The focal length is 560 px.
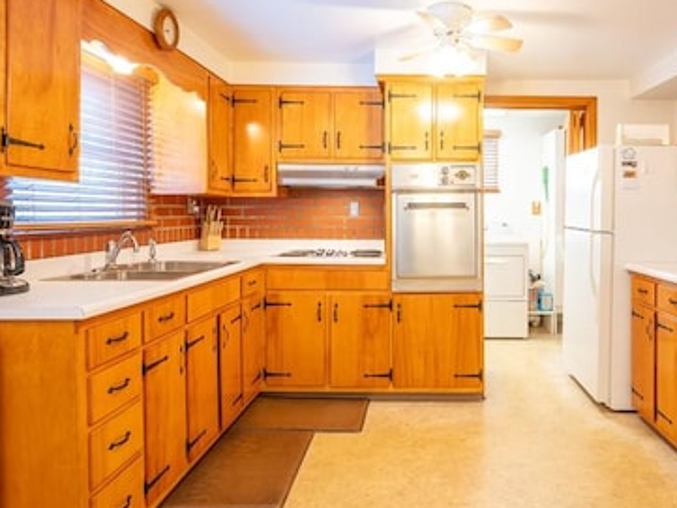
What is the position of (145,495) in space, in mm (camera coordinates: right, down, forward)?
(-739, 944, 2284)

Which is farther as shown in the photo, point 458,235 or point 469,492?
point 458,235

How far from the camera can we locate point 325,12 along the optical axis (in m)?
3.05

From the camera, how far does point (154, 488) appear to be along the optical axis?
92.6 inches

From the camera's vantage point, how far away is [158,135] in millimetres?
3528

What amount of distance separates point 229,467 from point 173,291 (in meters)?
1.00

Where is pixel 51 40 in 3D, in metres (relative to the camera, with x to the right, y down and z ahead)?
(-1.08, -0.81, 2.27)

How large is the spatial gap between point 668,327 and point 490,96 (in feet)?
7.41

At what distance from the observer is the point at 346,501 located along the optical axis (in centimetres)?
245

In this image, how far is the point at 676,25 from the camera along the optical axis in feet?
9.80

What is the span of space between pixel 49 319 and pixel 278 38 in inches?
93.6

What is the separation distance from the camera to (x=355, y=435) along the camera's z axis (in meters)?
3.19

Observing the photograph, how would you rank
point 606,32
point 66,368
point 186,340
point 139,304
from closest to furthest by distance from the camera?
point 66,368 < point 139,304 < point 186,340 < point 606,32

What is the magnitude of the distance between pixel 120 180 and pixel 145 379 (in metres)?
1.39

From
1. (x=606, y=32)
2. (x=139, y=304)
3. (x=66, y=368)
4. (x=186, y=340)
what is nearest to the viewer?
(x=66, y=368)

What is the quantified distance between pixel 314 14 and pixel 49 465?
245cm

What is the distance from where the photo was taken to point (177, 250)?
12.9 ft

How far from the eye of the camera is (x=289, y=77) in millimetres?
4173

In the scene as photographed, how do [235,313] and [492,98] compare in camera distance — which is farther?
[492,98]

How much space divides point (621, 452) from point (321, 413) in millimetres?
1764

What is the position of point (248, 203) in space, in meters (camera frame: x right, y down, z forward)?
(-0.68, -0.40, 4.49)

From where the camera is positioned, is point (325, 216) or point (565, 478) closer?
point (565, 478)

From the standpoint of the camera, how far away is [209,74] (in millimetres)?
3915
